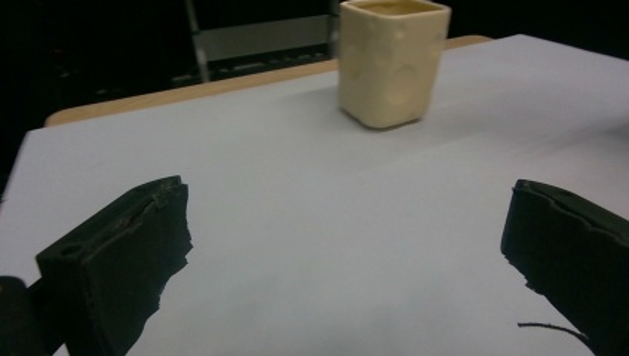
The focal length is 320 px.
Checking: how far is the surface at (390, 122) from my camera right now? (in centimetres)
32.8
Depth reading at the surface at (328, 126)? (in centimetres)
34.2
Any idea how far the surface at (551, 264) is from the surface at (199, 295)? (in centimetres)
17.3
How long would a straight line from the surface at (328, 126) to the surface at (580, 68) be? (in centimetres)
41.7
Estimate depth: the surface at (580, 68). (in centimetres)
47.5
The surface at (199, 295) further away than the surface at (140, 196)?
yes
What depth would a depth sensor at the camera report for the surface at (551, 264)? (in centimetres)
7.6
